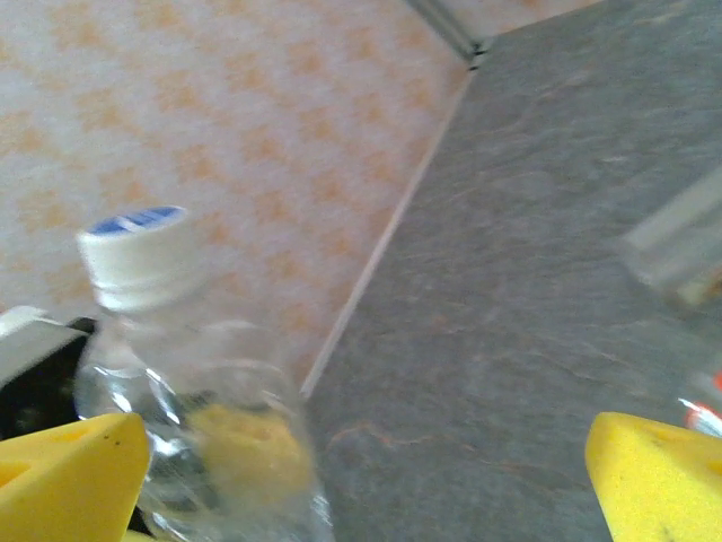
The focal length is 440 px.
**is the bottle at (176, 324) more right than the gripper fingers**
No.

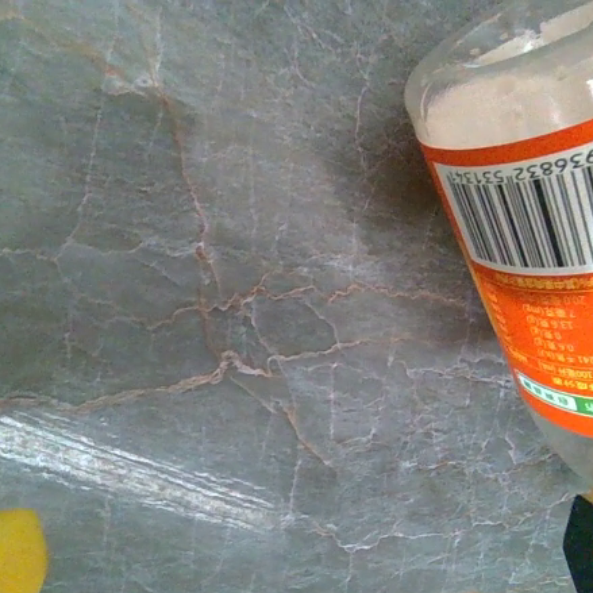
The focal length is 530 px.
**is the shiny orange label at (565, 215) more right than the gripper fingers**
Yes.

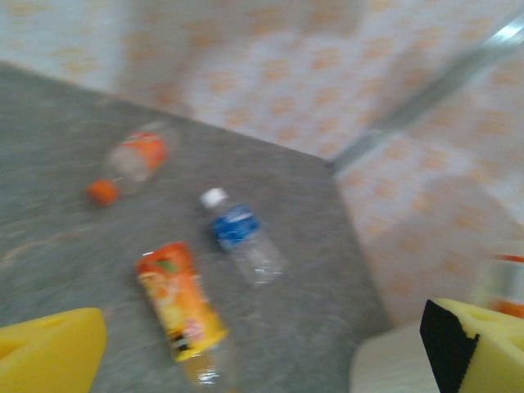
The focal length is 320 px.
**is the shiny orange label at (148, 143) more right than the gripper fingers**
No.

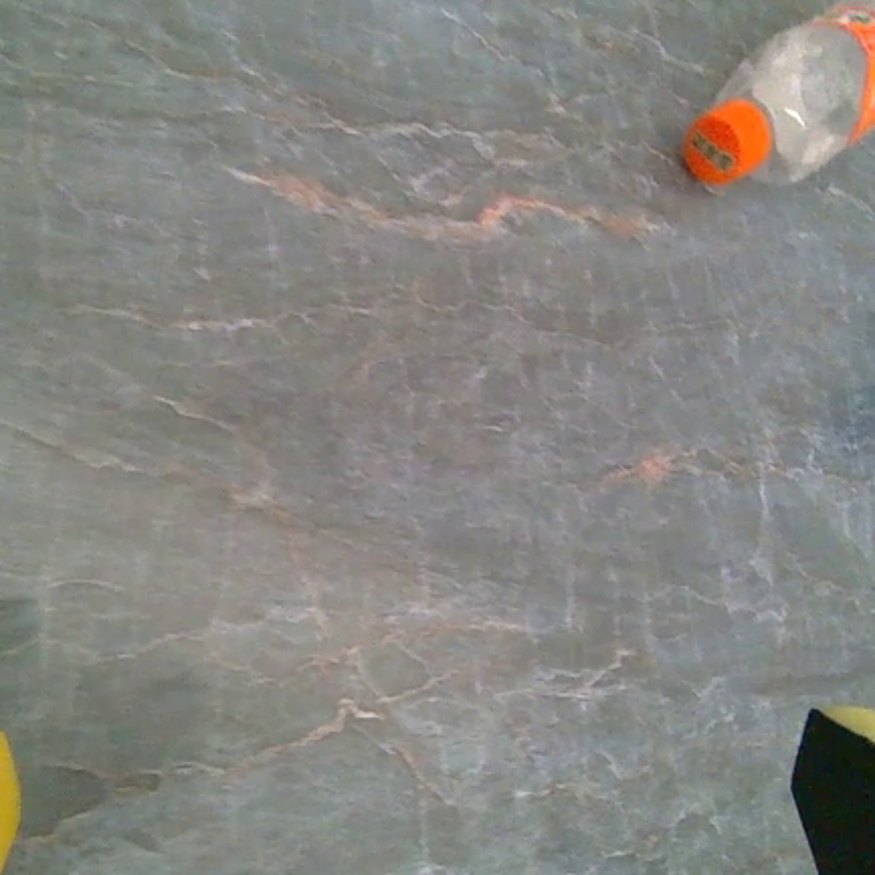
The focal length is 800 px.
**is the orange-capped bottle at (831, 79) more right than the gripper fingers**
Yes.

